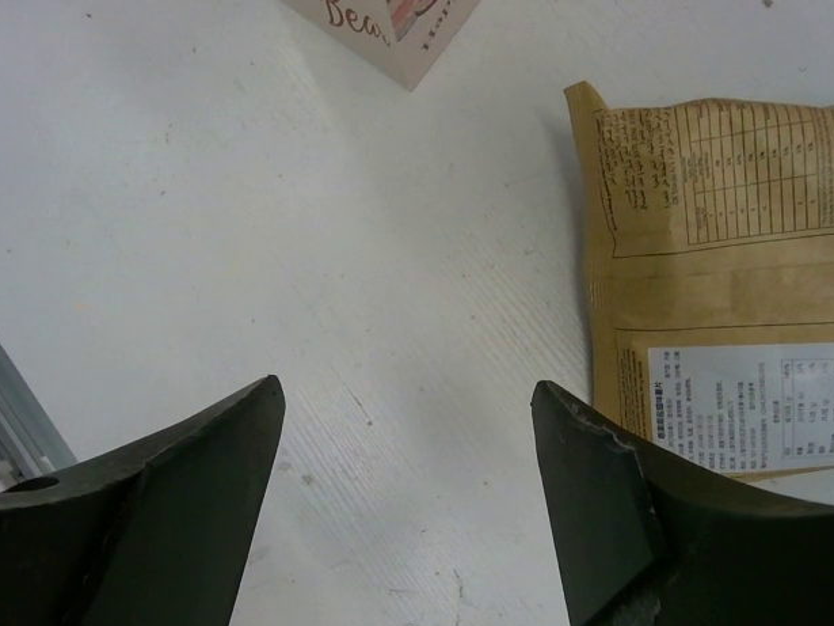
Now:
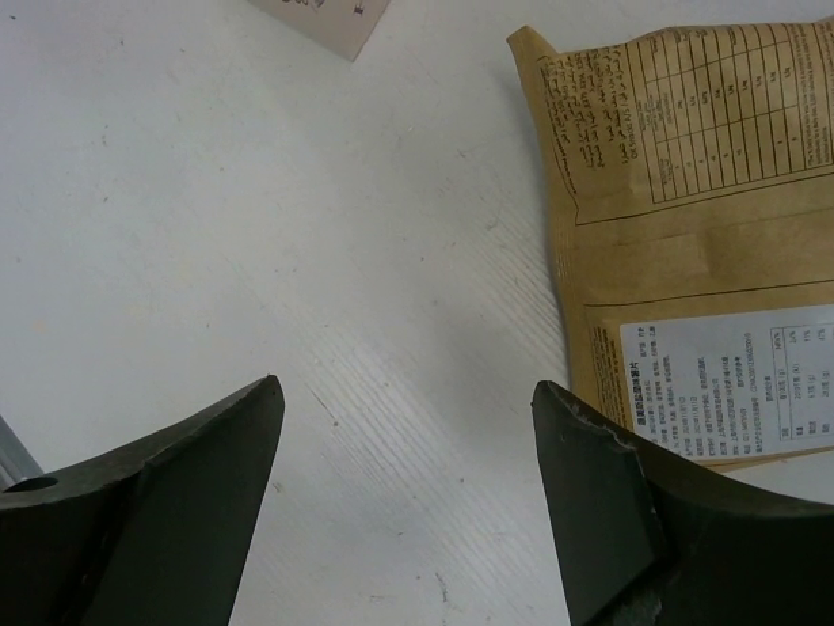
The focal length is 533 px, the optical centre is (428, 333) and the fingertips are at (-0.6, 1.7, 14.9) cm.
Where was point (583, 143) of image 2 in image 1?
[629, 187]
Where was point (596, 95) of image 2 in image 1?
[645, 147]
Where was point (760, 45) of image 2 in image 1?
[788, 122]
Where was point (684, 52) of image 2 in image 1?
[724, 120]
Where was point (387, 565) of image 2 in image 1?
[408, 560]
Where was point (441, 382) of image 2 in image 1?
[472, 390]
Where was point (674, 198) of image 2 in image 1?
[706, 242]
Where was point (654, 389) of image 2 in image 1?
[675, 406]
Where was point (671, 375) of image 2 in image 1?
[692, 395]
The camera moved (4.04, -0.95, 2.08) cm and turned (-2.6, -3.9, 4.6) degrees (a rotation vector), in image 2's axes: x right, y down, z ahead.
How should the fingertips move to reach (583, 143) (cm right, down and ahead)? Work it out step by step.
In image 1: (629, 187)
Lens distortion: small
Corrected for the turn = (629, 187) rotated by (2.6, 3.9, -4.6) degrees = (661, 138)
Parallax in x = 661 - 583 = 78 px
Pixels from centre = 661 - 428 = 233 px
Depth = (focal length × move right - pixels from centre × move ahead) / parallax = (533 × 4.04 - 233 × 2.08) / 78 = (2153.32 - 484.64) / 78 = 1668.68 / 78 = 21.4 cm
Right of the camera = (x - centre x) × depth / focal length = (583 - 428) × 21.4 / 533 = 6.2 cm
Down from the camera = (y - centre y) × depth / focal length = (143 - 333) × 21.4 / 533 = -7.6 cm
From the fingertips = (right, down, depth) - fingertips = (6.2, -7.6, 21.4) - (-0.6, 1.7, 14.9) = (6.8, -9.3, 6.5) cm
Between the fingers? no
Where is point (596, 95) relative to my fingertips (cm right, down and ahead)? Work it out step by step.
In image 1: (645, 147)
Lens distortion: small
Corrected for the turn = (645, 147) rotated by (2.6, 3.9, -4.6) degrees = (675, 94)
Parallax in x = 675 - 596 = 79 px
Pixels from centre = 675 - 428 = 247 px
Depth = (focal length × move right - pixels from centre × move ahead) / parallax = (533 × 4.04 - 247 × 2.08) / 79 = (2153.32 - 513.76) / 79 = 1639.56 / 79 = 20.8 cm
Right of the camera = (x - centre x) × depth / focal length = (596 - 428) × 20.8 / 533 = 6.6 cm
Down from the camera = (y - centre y) × depth / focal length = (95 - 333) × 20.8 / 533 = -9.3 cm
From the fingertips = (right, down, depth) - fingertips = (6.6, -9.3, 20.8) - (-0.6, 1.7, 14.9) = (7.2, -11.0, 5.9) cm
Between the fingers? no
